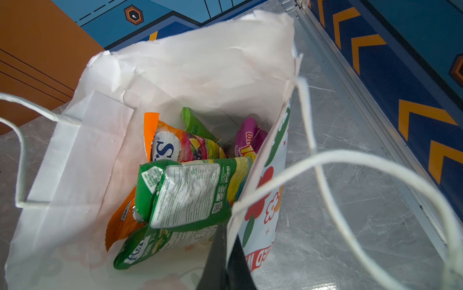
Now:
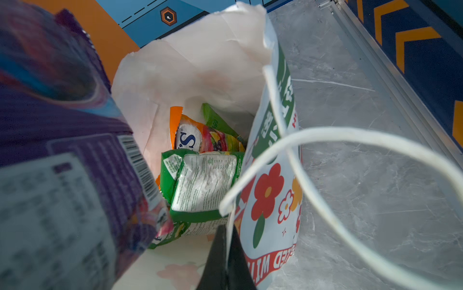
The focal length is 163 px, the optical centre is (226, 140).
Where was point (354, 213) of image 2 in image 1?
[322, 205]
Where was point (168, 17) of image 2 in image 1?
[134, 16]
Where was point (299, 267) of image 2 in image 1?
[276, 263]
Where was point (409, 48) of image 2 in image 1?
[362, 53]
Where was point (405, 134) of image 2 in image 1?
[362, 130]
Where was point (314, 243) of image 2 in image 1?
[289, 238]
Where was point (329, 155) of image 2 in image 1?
[299, 153]
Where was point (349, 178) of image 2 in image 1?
[317, 173]
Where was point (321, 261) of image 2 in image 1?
[295, 254]
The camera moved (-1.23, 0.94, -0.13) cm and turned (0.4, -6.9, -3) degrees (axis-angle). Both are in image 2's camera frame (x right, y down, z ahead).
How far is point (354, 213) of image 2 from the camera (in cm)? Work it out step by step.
Match in image 1: (322, 205)
Lens distortion: small, but non-square pixels can throw off triangulation
Estimated depth ≈ 27.0 cm
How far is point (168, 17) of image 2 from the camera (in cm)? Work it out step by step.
Match in image 1: (134, 16)
Lens distortion: small, but non-square pixels can throw off triangulation
Estimated depth ≈ 46.3 cm
